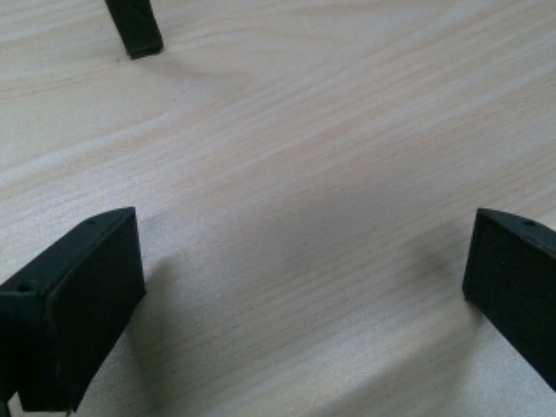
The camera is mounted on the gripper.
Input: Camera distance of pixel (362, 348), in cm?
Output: Roughly 9.9 cm from the viewpoint.
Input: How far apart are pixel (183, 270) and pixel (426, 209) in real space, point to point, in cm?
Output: approx 7.7 cm
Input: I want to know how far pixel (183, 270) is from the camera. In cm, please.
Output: 10.7 cm, roughly.
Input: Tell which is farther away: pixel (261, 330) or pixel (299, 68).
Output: Looks like pixel (299, 68).
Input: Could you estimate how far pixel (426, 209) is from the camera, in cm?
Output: Close to 12.0 cm.
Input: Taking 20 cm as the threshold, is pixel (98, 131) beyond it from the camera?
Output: no
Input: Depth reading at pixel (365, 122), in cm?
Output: Its depth is about 13.6 cm.
